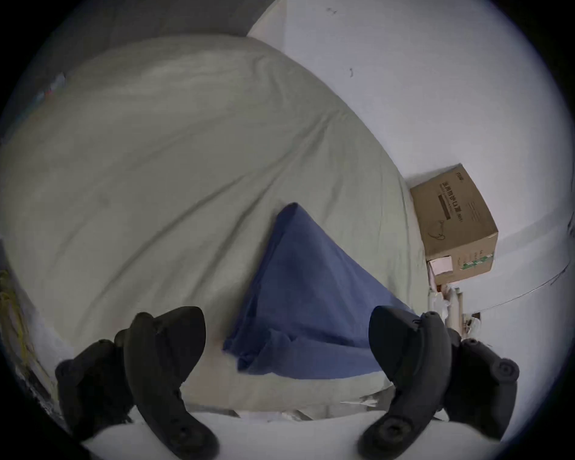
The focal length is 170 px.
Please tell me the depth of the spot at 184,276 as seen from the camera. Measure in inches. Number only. 4.4
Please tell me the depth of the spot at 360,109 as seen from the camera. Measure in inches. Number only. 30.7
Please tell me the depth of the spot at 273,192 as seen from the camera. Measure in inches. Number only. 7.9
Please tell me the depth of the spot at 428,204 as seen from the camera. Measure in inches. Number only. 35.4
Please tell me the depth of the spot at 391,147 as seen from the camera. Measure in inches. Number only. 35.5
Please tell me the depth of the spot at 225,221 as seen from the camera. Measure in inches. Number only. 5.9
